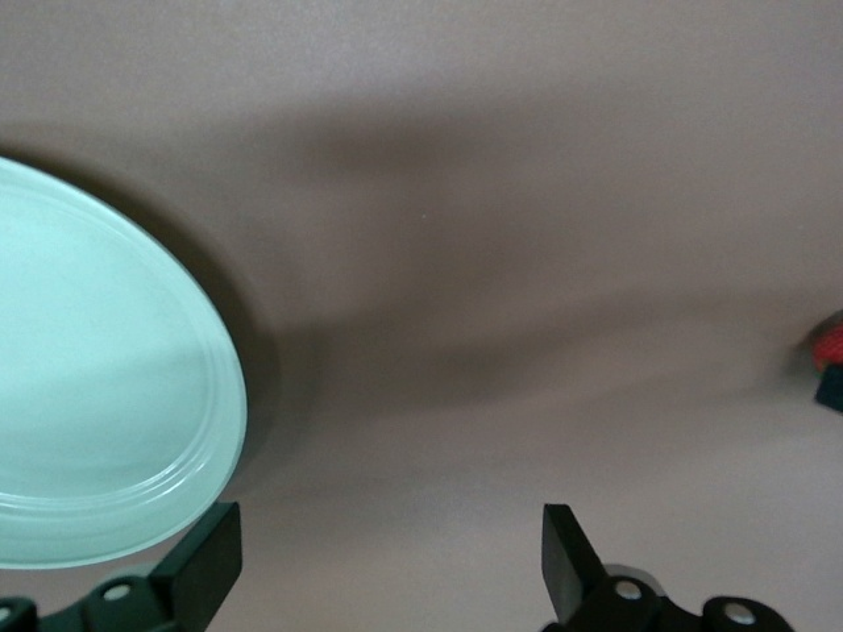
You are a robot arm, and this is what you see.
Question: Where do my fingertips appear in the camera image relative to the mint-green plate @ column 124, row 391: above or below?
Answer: below

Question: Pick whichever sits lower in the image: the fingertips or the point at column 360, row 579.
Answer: the point at column 360, row 579

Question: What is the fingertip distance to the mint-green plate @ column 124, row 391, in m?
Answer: 0.147

